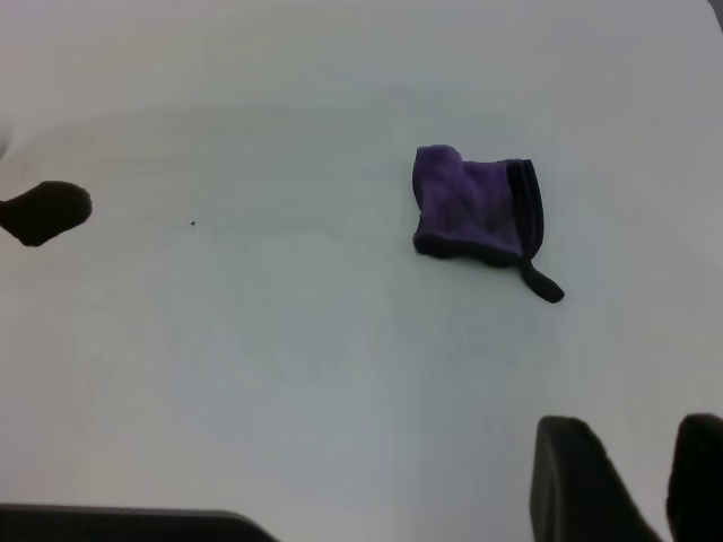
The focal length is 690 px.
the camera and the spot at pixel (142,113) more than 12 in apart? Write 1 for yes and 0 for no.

1

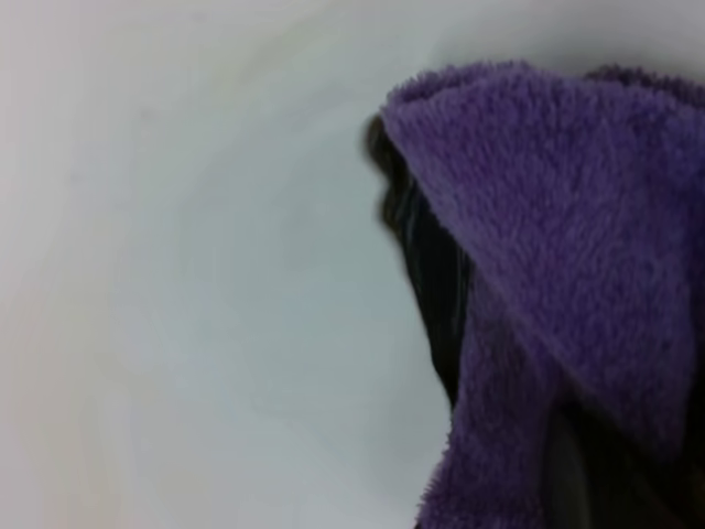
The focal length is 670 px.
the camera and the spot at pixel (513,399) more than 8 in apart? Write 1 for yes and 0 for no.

0

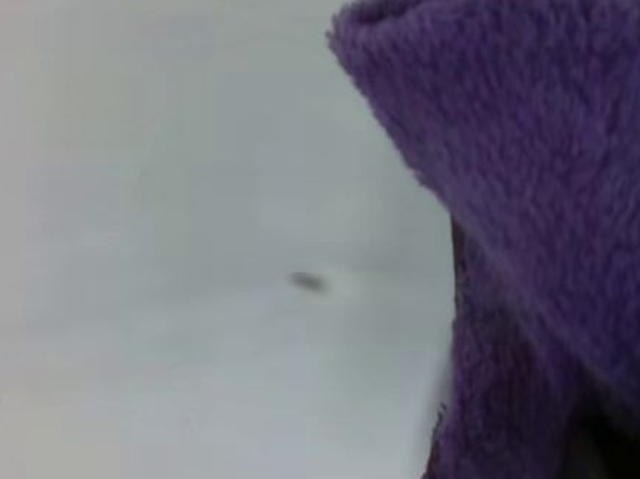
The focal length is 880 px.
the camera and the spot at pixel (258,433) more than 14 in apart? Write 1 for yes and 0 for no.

0

